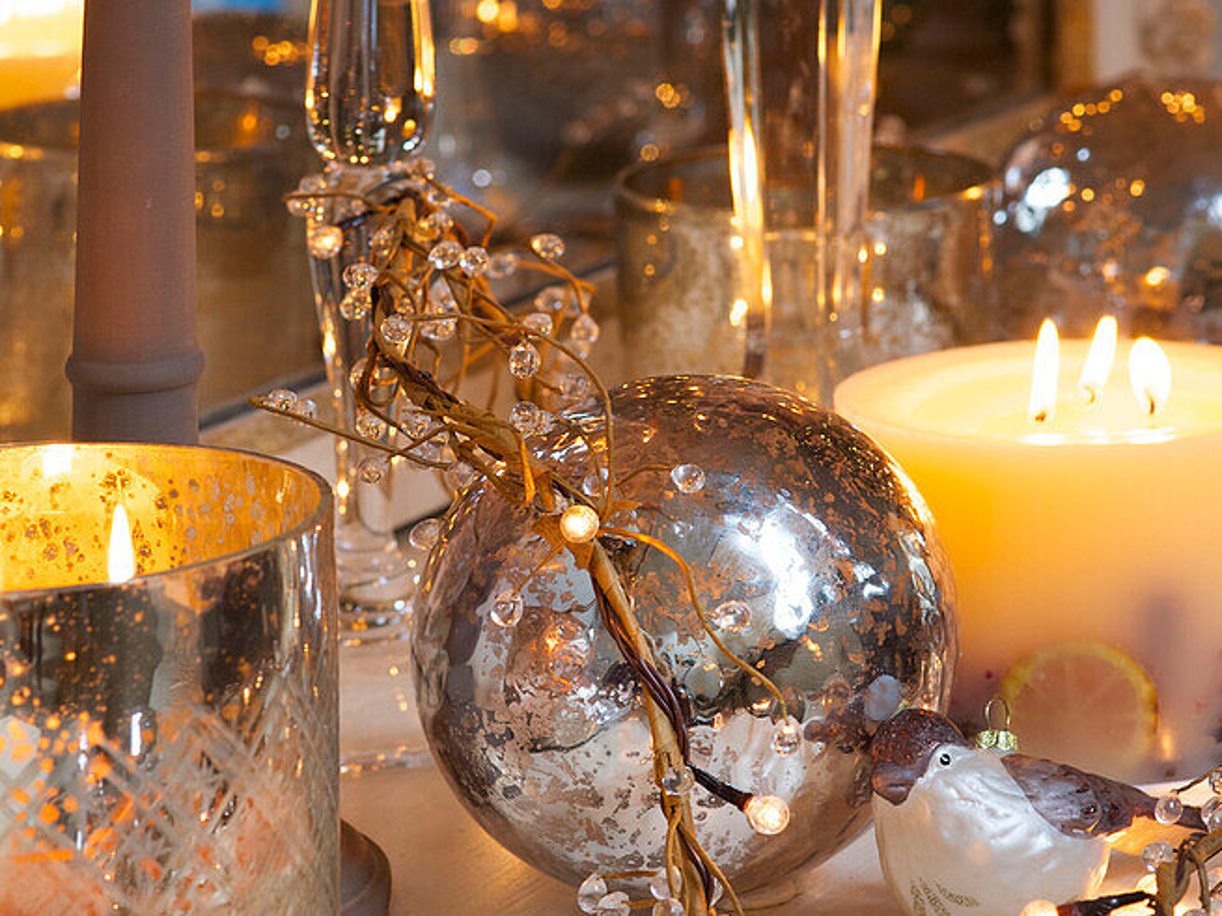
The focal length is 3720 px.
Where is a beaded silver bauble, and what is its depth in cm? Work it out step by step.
Location: (758, 579)
Endpoints: (446, 773), (918, 502)
Size in pixels = sqrt((918 - 446)^2 + (773 - 502)^2) = 544 px
Actual size: about 14.7 cm
Depth = focal length * actual size / size in pixels = 3720 * 14.7 / 544 = 100.5 cm
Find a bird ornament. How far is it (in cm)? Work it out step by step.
Location: (991, 825)
Endpoints: (875, 801), (1191, 818)
Size in pixels = sqrt((1191 - 875)^2 + (818 - 801)^2) = 316 px
Actual size: about 8.5 cm
Depth = focal length * actual size / size in pixels = 3720 * 8.5 / 316 = 100.1 cm
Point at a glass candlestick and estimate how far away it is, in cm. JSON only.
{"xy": [366, 88], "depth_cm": 115.9}
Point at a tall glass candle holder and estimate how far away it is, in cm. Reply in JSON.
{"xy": [799, 77], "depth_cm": 120.6}
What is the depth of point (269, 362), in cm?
138.0
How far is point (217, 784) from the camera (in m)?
0.897
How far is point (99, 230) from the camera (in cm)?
99.9
